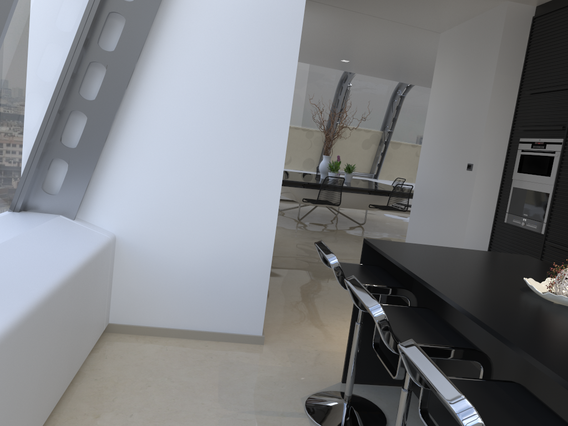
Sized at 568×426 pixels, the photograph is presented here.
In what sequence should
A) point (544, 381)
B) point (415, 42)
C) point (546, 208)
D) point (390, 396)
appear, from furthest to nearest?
point (415, 42), point (546, 208), point (390, 396), point (544, 381)

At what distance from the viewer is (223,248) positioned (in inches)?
123

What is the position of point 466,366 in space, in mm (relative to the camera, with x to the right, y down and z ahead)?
(801, 677, 2163)

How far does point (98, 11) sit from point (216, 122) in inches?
34.5

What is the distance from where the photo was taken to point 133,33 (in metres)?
2.78

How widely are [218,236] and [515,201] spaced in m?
3.02

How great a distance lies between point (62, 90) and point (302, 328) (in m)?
2.22

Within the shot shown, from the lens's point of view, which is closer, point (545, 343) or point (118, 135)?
point (545, 343)

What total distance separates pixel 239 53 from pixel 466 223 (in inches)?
121

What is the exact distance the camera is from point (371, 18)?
5796mm

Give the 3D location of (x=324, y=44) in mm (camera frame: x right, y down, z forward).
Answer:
(624, -2610, 7628)

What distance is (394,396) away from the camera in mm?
2758

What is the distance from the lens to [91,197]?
2979mm

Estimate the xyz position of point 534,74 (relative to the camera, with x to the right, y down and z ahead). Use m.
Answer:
(2.33, -1.29, 4.57)

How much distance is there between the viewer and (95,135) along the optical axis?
9.31 feet

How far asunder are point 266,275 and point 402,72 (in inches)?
281

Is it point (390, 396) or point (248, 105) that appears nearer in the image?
point (390, 396)

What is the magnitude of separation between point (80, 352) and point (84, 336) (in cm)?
8

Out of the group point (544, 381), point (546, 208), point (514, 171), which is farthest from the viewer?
point (514, 171)

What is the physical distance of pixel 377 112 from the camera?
39.0ft

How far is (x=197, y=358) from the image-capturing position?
2.92 m

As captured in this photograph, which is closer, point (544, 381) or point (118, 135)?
point (544, 381)

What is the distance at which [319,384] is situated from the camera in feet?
9.16
